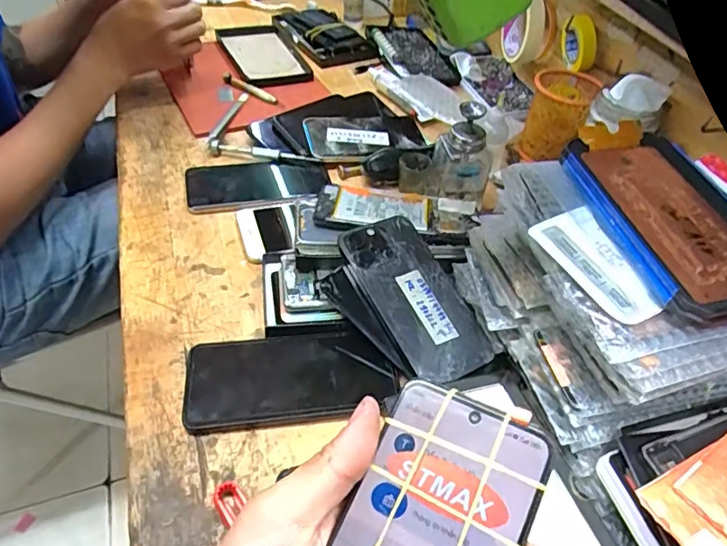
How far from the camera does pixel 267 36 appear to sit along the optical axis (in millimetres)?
813

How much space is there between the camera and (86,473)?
105.6cm

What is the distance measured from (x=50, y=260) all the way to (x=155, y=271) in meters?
0.236

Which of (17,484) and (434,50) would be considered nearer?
(434,50)

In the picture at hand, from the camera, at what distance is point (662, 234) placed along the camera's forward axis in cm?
34.0

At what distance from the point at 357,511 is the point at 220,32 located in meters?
0.754

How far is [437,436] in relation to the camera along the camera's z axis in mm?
232

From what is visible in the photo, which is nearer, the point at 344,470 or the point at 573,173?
the point at 344,470

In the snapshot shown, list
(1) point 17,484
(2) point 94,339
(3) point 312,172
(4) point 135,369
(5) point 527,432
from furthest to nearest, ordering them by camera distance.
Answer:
(2) point 94,339, (1) point 17,484, (3) point 312,172, (4) point 135,369, (5) point 527,432

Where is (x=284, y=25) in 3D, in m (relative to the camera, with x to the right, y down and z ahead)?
(-0.123, -0.392, 0.857)

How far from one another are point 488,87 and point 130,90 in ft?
1.552

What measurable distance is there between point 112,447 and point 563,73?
101.3 centimetres

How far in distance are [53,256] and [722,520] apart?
0.689m

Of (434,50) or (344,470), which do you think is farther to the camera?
(434,50)

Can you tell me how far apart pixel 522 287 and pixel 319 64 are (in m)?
0.517

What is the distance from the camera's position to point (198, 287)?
496 millimetres

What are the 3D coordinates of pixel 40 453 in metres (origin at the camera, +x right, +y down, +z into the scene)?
(-0.621, 0.347, 1.090)

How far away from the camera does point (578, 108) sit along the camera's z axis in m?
0.606

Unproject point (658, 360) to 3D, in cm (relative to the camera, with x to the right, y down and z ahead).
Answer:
(17.3, 5.1, 30.4)

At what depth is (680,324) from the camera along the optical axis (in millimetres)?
314

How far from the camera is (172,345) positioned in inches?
17.68

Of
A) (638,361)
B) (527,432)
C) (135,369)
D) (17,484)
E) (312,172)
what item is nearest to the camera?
(527,432)

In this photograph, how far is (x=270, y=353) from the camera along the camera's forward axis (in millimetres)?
439
